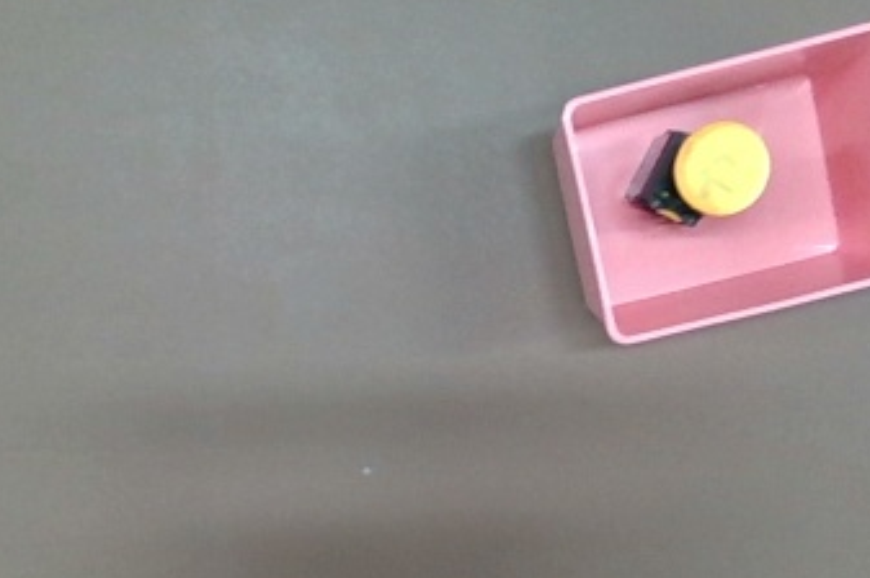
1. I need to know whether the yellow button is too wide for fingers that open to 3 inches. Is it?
No
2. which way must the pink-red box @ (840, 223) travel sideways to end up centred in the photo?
Left
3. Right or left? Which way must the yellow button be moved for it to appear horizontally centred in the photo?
Left
